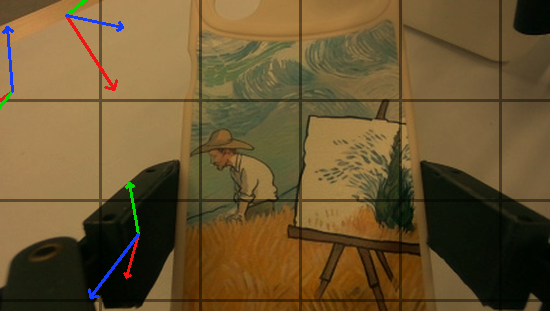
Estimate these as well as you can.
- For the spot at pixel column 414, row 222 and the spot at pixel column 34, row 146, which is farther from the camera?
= spot at pixel column 34, row 146
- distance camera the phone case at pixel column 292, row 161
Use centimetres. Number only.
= 8.3
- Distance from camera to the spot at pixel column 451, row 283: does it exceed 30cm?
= No.
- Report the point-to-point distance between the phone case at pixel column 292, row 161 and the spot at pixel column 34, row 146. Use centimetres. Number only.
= 23.8
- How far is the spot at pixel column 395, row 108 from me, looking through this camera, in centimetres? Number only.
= 8.6
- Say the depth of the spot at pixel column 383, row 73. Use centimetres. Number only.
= 8.9
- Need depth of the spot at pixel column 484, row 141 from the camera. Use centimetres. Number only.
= 20.1
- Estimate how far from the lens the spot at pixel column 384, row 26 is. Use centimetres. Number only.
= 9.2
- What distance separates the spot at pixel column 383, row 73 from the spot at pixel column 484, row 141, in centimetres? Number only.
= 16.3
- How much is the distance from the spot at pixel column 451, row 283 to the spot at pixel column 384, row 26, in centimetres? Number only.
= 14.2
